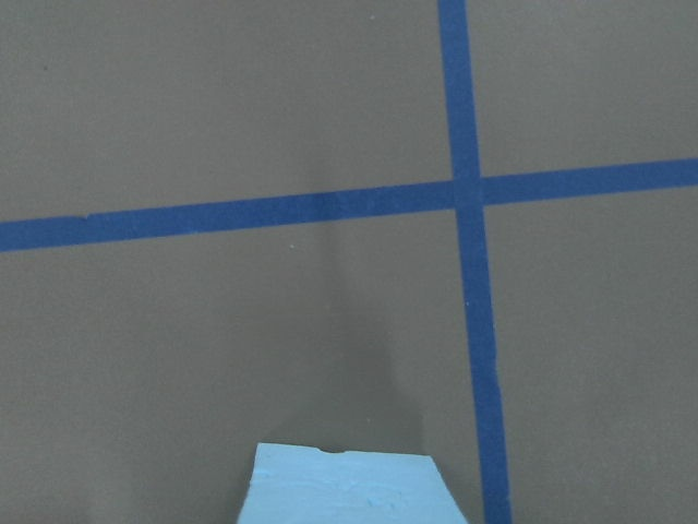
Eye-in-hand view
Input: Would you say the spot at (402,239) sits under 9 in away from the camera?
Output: Yes
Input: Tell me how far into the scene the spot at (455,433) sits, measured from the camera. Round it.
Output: 7 in
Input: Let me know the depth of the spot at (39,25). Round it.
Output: 7 in
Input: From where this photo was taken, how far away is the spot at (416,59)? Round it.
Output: 7 in
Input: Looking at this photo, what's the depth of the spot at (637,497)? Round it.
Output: 7 in
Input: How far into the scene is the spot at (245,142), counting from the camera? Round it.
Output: 7 in
